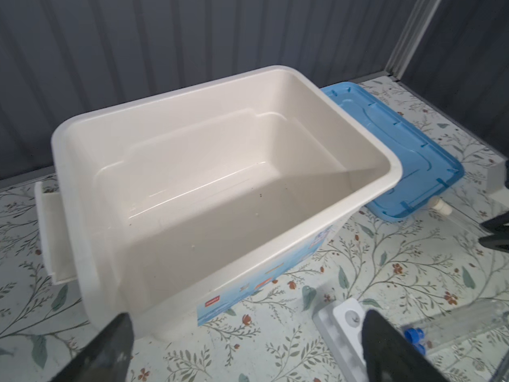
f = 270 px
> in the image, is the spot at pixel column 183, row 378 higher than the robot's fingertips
No.
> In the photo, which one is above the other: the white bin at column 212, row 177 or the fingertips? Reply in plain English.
In the photo, the white bin at column 212, row 177 is above the fingertips.
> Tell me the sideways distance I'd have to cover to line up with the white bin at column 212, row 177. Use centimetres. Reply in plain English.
The off-center distance of the white bin from the gripper centerline is 5.3 centimetres left.
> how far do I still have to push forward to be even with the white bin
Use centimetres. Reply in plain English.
Looking down the gripper's axis, the fingertips are behind the white bin by 35.3 centimetres.
